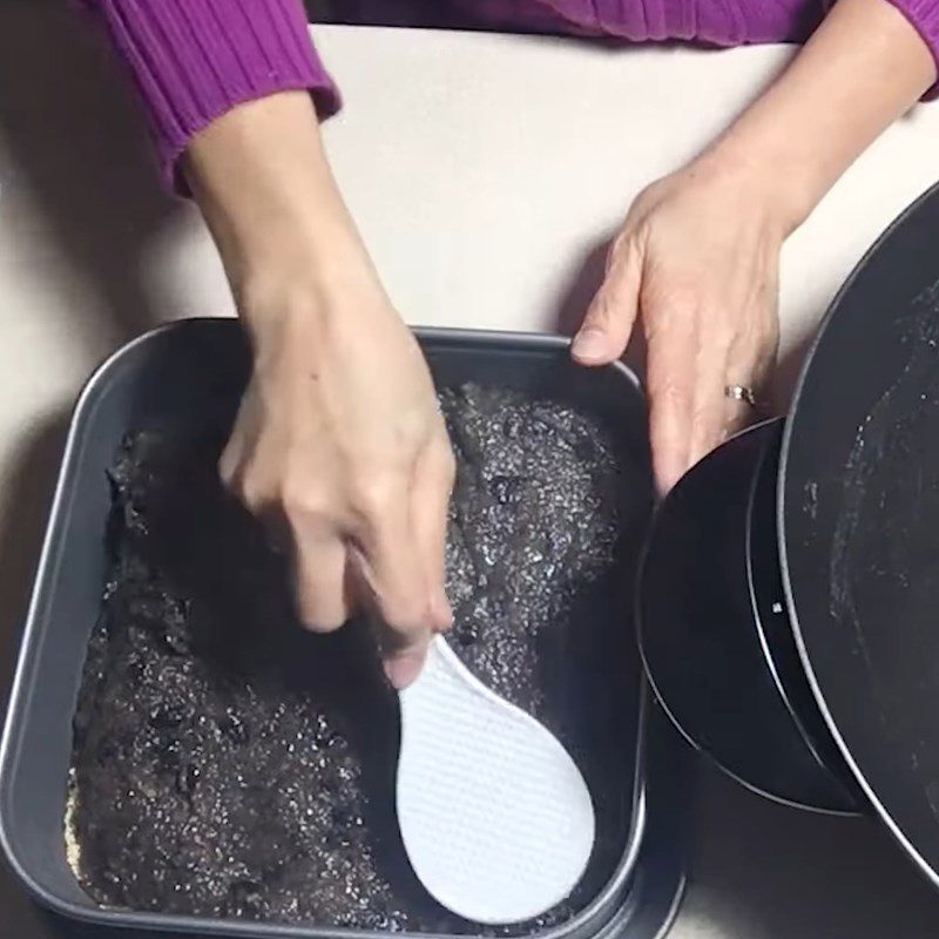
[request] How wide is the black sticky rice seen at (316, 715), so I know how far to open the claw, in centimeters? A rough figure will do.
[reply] About 20 centimetres.
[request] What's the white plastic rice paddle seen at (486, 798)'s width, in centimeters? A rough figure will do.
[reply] About 7 centimetres.
